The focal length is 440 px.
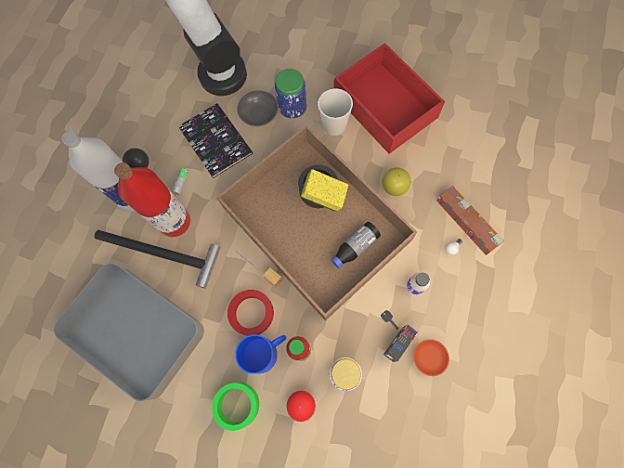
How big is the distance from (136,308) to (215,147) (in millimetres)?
472

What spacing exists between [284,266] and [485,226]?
510 millimetres

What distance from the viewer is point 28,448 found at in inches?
39.58

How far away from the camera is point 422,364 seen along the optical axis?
102.9 cm

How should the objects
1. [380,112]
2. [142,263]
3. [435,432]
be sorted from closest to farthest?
[435,432], [142,263], [380,112]

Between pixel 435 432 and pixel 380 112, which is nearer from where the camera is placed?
pixel 435 432

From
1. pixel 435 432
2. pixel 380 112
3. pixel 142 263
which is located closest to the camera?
pixel 435 432

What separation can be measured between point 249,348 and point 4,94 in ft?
3.444

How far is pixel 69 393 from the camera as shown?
3.406ft

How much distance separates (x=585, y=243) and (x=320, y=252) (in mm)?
667

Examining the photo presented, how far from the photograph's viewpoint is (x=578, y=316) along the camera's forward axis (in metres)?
1.055

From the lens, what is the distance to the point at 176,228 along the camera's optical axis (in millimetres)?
1106

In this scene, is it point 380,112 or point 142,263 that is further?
point 380,112

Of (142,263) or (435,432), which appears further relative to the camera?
(142,263)

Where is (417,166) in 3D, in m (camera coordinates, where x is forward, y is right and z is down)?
(1.185, 0.284, -0.181)

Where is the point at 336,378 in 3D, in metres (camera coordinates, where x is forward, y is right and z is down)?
(0.909, 0.051, 0.299)

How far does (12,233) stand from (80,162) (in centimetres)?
41.1

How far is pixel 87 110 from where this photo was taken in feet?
4.166

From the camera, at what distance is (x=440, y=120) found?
1225 millimetres

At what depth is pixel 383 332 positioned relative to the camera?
3.469 ft

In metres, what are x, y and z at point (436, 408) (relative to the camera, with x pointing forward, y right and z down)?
(1.004, 0.285, 0.398)

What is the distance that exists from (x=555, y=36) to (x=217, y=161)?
105.2 cm

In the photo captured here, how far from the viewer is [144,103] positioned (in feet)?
4.169
